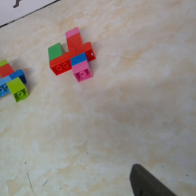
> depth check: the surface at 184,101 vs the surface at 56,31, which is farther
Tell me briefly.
The surface at 56,31 is further away.
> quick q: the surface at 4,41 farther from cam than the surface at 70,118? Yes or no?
Yes
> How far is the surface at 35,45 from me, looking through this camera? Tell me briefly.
Looks like 15.0 inches.
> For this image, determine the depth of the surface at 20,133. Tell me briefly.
I'd say 11.0 inches.
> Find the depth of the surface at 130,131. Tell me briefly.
That's 9.5 inches.
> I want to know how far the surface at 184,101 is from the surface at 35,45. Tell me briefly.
Looks like 14.3 inches.
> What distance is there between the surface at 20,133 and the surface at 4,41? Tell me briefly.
About 13.6 inches, straight-line.
